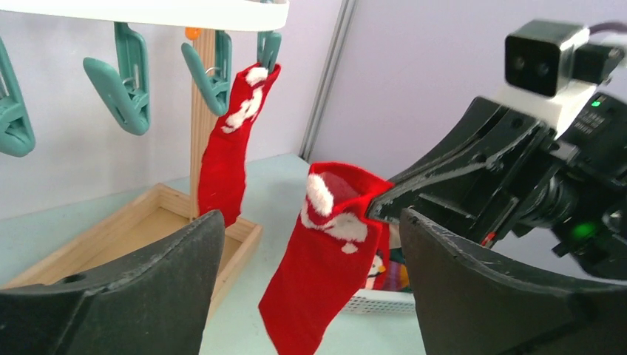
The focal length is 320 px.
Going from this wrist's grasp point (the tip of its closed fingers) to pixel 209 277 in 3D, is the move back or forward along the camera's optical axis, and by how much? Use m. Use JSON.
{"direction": "back", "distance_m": 0.022}

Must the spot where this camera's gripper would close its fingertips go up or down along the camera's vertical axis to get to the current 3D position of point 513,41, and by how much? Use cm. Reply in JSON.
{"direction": "up", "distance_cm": 11.0}

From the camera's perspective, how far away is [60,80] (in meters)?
0.485

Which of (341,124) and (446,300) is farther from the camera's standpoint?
(341,124)

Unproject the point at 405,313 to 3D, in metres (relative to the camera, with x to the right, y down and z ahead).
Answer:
(0.166, 0.247, 0.581)

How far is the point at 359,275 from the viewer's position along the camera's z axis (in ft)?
0.736

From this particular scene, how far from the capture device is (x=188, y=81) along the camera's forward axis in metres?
0.643

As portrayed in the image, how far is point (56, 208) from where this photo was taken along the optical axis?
582 millimetres

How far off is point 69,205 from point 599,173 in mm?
777

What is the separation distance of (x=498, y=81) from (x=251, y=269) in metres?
0.640

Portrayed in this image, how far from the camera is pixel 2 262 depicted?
1.558 feet

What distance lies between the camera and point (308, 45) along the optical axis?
0.830 m

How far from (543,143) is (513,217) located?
0.053 meters

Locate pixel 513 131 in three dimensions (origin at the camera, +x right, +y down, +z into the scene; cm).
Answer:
(12.8, -3.1, 20.4)

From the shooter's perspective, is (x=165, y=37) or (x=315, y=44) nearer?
(x=165, y=37)

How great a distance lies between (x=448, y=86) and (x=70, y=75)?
0.740 metres

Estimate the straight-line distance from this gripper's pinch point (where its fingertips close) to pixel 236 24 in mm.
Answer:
113

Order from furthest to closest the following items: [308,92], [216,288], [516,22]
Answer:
[308,92] > [516,22] > [216,288]

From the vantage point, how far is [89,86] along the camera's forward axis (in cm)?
51.8

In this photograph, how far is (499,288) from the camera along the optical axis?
6.9 centimetres

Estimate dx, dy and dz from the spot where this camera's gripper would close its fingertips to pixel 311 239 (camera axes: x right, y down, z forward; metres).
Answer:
(-0.001, 0.027, 0.088)

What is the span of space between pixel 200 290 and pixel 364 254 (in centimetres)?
12.4

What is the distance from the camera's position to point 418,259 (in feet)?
0.402

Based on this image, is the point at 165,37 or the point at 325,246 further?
the point at 165,37

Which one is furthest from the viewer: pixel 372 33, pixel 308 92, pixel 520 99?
pixel 308 92

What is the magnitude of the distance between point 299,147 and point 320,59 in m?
0.289

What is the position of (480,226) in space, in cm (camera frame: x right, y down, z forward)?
(11.5, 3.4, 22.1)
